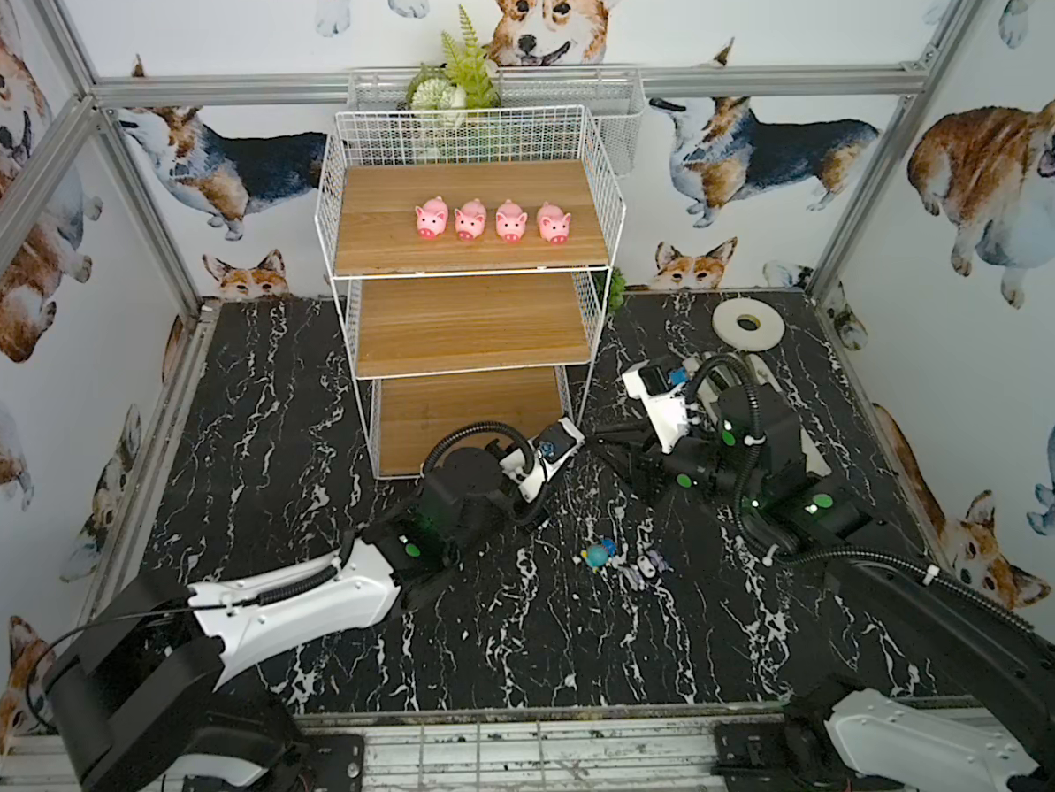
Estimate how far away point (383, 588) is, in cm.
56.7
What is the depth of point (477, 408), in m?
1.056
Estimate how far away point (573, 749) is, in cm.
77.1
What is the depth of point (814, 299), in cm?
127.0
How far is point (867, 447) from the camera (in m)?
1.035
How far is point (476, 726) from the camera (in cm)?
78.4
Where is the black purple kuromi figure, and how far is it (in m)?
(649, 565), 0.879 m
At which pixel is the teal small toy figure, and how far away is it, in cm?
(596, 556), 89.9 cm
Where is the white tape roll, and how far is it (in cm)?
(741, 321), 119.9 cm
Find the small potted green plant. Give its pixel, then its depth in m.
(618, 282), 1.053 m
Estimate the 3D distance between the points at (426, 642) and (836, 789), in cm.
49.2
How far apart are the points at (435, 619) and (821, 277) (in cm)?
92.8
